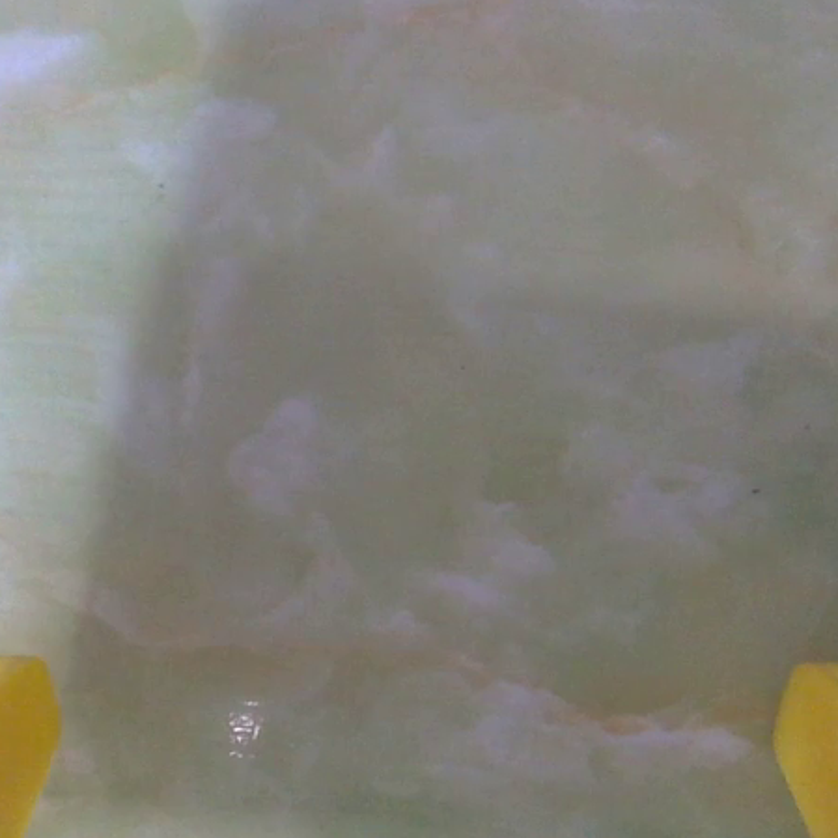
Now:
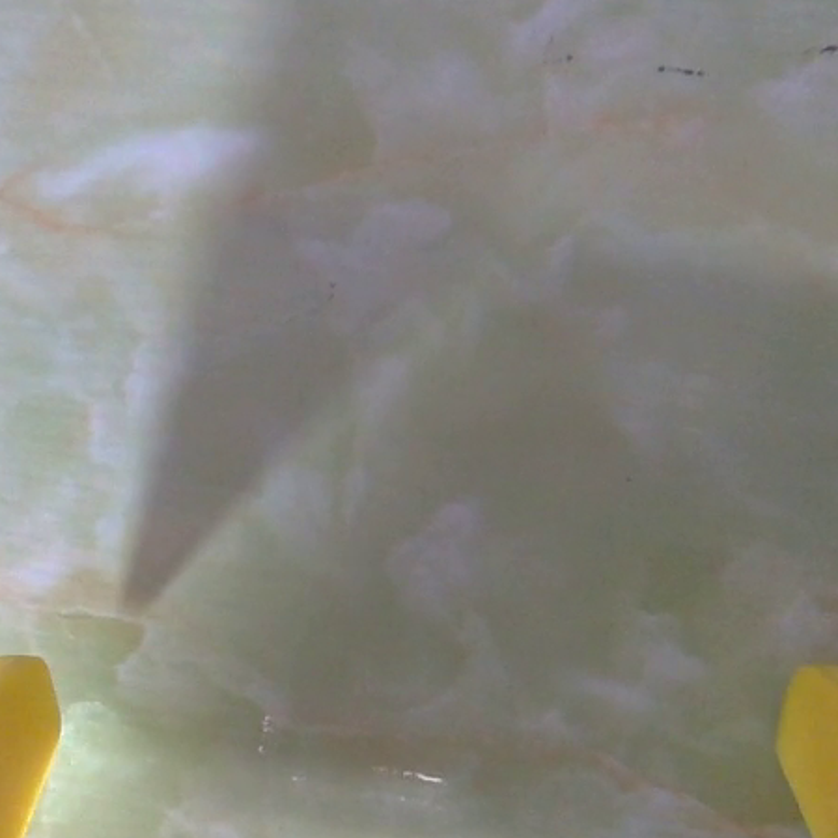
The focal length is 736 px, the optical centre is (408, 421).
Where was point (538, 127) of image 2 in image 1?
[356, 21]
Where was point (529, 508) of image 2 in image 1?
[366, 402]
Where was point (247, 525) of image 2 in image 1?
[85, 434]
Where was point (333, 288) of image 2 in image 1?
[161, 188]
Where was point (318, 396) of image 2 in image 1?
[151, 298]
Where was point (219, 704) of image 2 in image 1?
[65, 623]
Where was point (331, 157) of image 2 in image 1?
[154, 58]
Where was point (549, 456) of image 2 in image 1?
[384, 347]
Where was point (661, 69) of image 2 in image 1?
out of view
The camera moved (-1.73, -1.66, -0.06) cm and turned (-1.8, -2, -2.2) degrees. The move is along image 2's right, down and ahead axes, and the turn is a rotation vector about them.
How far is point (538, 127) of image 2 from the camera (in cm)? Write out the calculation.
In image 1: (356, 21)
Lens distortion: small
Corrected for the turn = (356, 21) rotated by (1.8, 2, 2.2) degrees = (397, -10)
Disparity in x = 397 - 538 = -141 px
Pixels from centre = 397 - 408 = -11 px
Depth = (focal length * move right - pixels from centre * move ahead) / disparity = (736 * (-1.73) - (-11) * (-0.06)) / (-141) = (-1273.28 - 0.66) / (-141) = -1273.94 / (-141) = 9.0 cm
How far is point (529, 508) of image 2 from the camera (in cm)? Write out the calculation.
In image 1: (366, 402)
Lens distortion: small
Corrected for the turn = (366, 402) rotated by (1.8, 2, 2.2) degrees = (393, 378)
Disparity in x = 393 - 529 = -136 px
Pixels from centre = 393 - 408 = -15 px
Depth = (focal length * move right - pixels from centre * move ahead) / disparity = (736 * (-1.73) - (-15) * (-0.06)) / (-136) = (-1273.28 - 0.9) / (-136) = -1274.18 / (-136) = 9.4 cm
